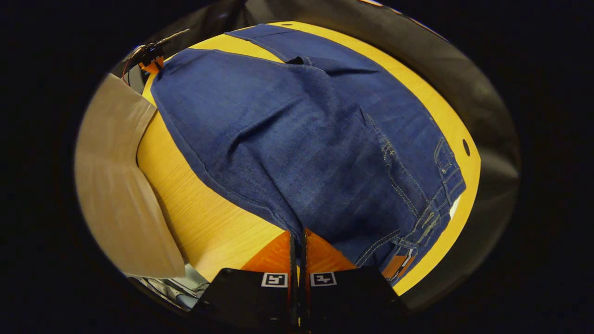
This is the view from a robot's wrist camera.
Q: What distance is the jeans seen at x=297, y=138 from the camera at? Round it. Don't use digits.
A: Eighteen centimetres.
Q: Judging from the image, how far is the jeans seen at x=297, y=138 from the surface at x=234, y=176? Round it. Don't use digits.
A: Nine centimetres.
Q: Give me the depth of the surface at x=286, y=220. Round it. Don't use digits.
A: Fifteen centimetres.
